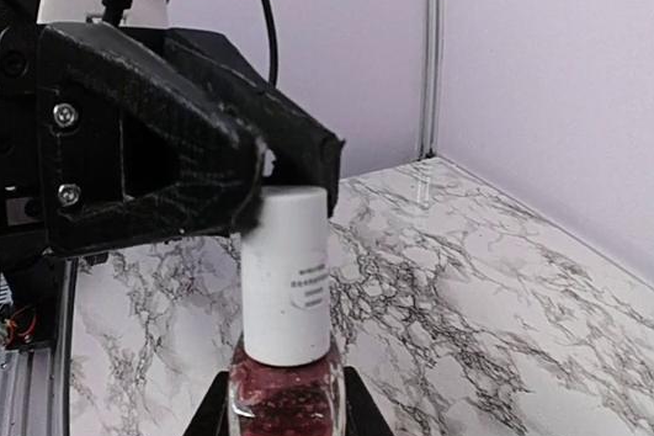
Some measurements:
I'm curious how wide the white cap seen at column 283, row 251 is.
about 1.5 centimetres

